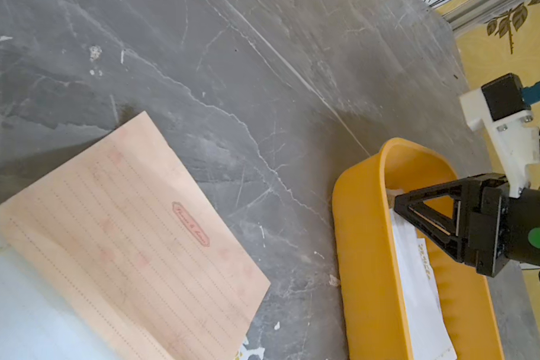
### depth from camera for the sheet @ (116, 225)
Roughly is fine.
21 centimeters

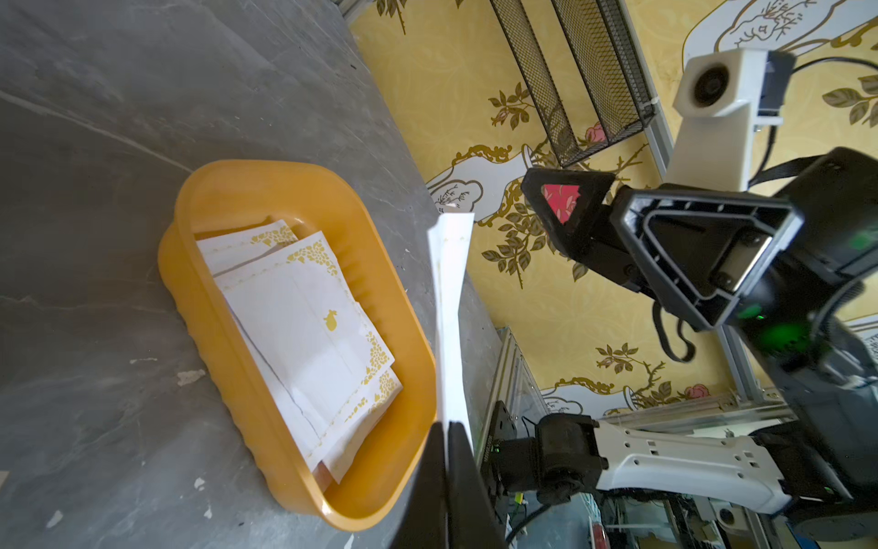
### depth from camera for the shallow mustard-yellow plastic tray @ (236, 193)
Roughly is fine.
21 centimeters

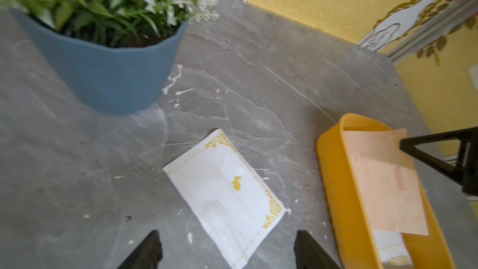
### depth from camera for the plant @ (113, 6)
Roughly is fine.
12 centimeters

